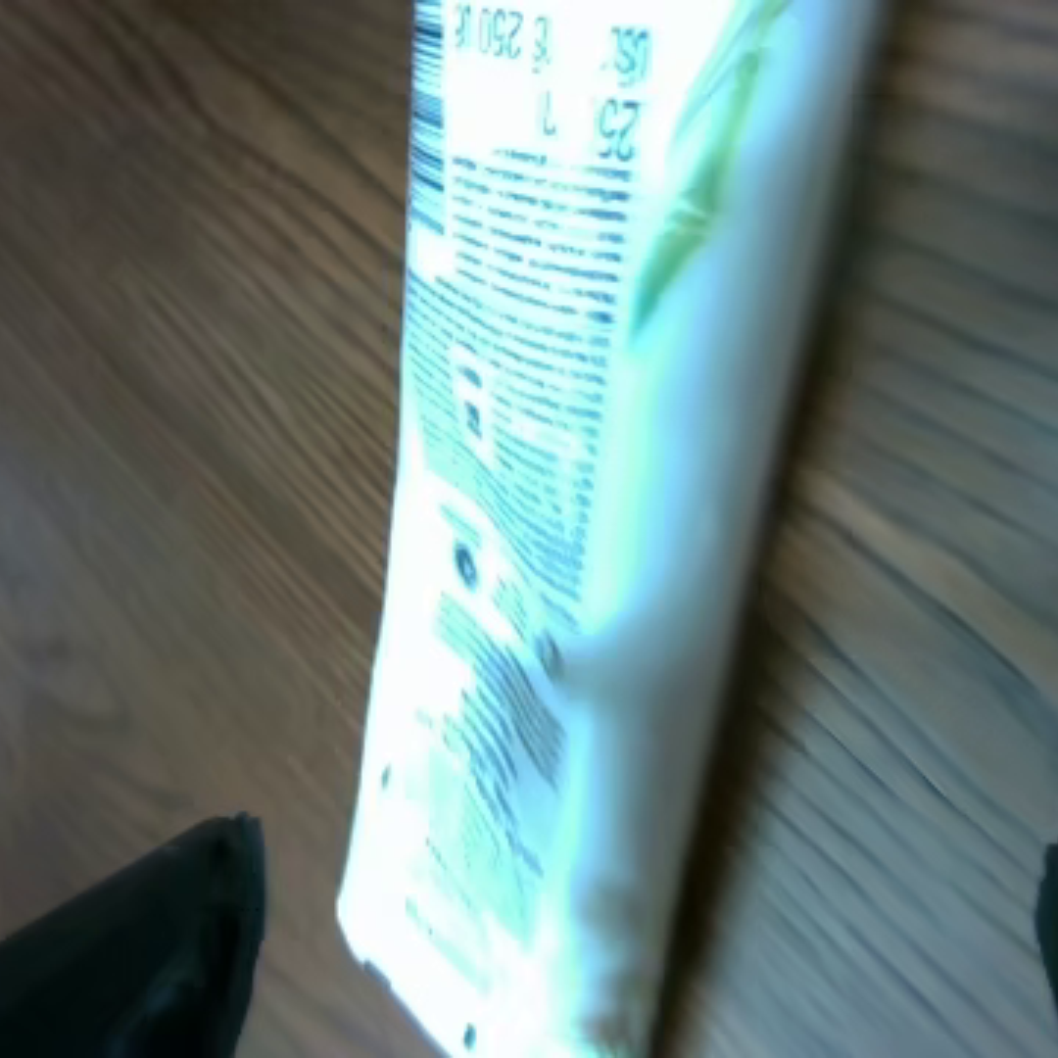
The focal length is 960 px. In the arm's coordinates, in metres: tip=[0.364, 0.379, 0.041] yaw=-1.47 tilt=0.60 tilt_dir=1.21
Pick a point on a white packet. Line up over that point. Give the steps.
White packet: at (627, 136)
Where the gripper would land: (830, 723)
Offset right in the image ≈ -0.006 m
Offset up in the image ≈ 0.071 m
Image right, in the arm's axes = (cos(yaw), sin(yaw)) = (cos(-1.47), sin(-1.47)) = (0.101, -0.995)
Image up, in the arm's axes = (-sin(yaw), cos(yaw)) = (0.995, 0.101)
Move = offset right × image right + offset up × image up = -0.006 × (0.101, -0.995) + 0.071 × (0.995, 0.101) = (0.070, 0.013) m
New position = tip + move = (0.364, 0.379) + (0.070, 0.013) = (0.434, 0.392) m
Length of the move = √(0.070² + 0.013²) = 0.071 m
Lined up to begin with (within 0.02 m)? 0.071 ≥ 0.02, so no
